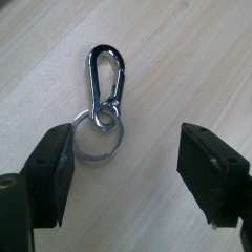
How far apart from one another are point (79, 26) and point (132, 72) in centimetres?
4.2

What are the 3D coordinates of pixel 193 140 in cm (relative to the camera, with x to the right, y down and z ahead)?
(2.5, 0.5, 8.9)

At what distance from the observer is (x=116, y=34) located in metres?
0.140

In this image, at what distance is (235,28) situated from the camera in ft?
0.541

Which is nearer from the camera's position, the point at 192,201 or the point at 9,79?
the point at 9,79

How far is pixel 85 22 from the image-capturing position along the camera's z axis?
0.442 ft

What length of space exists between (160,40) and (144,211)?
10.6 cm

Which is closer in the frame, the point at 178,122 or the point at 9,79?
the point at 9,79

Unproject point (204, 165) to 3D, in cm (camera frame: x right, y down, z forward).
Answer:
(2.7, 1.4, 8.2)

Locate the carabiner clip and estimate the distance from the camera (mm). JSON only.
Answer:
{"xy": [105, 79], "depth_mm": 135}

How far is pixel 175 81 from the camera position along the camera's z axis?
0.148 m

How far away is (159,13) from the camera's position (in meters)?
0.150

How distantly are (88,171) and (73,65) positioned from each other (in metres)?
0.062

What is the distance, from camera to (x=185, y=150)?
0.096m

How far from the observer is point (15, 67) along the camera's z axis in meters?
0.121

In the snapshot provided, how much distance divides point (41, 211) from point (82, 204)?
6.0cm

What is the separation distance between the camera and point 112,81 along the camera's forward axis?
13.6cm
